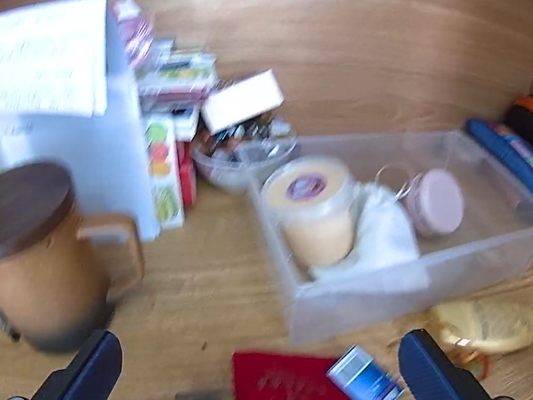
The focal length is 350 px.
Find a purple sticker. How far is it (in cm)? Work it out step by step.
Pixel: (309, 185)
Edge pixels: (286, 191), (326, 183)
Apparent span = sqrt((326 - 286)**2 + (191 - 183)**2) = 41 px
Physical span ~ 2.9 cm
Depth = focal length * physical span / apparent span = 350 * 2.9 / 41 = 24.8 cm
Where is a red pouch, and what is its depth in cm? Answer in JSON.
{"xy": [284, 394], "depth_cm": 18.5}
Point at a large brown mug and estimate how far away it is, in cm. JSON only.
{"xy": [22, 234], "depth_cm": 14.3}
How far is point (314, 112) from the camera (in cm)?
39.1
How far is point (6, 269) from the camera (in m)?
0.147
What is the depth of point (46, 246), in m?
0.158
